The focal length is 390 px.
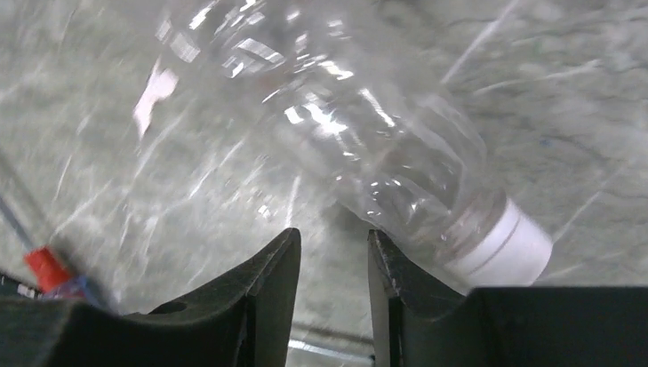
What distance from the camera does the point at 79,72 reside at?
0.632ft

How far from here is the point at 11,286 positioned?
0.224 metres

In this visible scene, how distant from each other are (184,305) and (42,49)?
7.27 inches

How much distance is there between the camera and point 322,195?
173mm

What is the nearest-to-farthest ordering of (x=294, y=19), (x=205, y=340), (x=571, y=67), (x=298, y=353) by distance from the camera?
(x=205, y=340)
(x=571, y=67)
(x=294, y=19)
(x=298, y=353)

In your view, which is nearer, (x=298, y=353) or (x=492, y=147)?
(x=492, y=147)

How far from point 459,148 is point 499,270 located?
53mm

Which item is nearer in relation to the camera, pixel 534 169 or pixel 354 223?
pixel 534 169

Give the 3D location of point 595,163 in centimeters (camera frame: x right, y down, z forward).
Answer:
(10.6, -0.8, 14.4)

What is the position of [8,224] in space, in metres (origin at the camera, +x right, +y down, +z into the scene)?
(-0.171, 0.022, 0.218)

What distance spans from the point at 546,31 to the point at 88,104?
206 mm

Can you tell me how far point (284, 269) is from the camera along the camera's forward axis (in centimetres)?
11.4

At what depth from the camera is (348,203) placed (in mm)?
168

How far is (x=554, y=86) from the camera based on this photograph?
0.470 ft

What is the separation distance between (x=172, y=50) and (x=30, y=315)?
167mm

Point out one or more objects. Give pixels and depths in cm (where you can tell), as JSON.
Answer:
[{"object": "red-and-blue screwdriver", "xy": [50, 269], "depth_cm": 19.9}, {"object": "clear white-capped bottle", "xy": [365, 147]}]

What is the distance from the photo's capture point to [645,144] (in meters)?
0.138

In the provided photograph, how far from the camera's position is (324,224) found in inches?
6.86
